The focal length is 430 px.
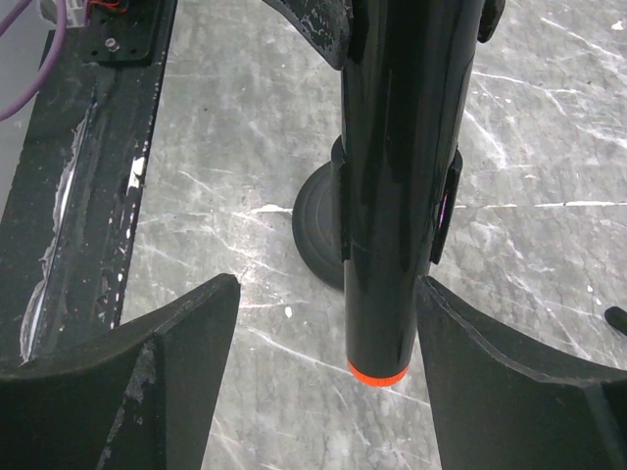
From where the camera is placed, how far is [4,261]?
367 millimetres

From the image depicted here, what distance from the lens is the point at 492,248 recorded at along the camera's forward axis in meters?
0.324

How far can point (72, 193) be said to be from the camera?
38.3 centimetres

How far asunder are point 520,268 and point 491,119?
134 millimetres

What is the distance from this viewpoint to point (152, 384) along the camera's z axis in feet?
0.285

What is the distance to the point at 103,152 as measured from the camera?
0.396m

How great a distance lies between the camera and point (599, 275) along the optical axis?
30.7cm

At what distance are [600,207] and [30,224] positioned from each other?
474 millimetres

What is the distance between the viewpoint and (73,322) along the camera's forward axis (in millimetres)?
344

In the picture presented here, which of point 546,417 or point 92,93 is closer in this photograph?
point 546,417

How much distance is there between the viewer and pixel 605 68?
0.364 m

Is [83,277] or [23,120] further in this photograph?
[23,120]

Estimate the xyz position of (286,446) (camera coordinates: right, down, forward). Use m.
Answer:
(-0.018, 0.147, 0.297)

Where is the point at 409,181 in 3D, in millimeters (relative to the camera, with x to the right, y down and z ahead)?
(31, -17, 134)

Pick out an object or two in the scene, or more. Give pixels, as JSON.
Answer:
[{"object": "orange end cap", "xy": [378, 381]}]

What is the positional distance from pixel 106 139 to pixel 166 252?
5.12 inches

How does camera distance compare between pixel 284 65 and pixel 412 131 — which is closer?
pixel 412 131

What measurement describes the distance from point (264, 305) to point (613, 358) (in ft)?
0.843
